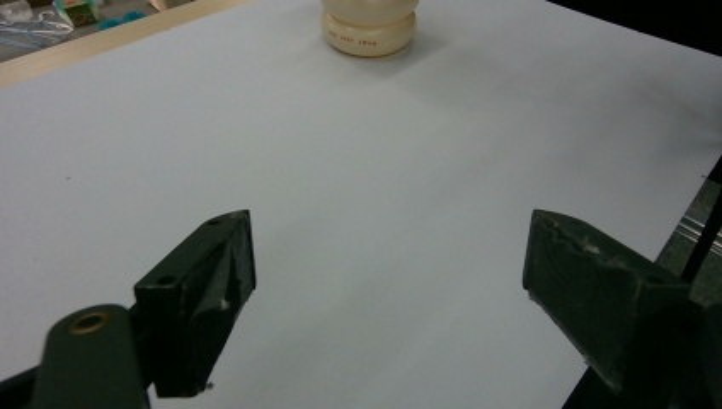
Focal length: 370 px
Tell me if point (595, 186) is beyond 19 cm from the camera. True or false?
true
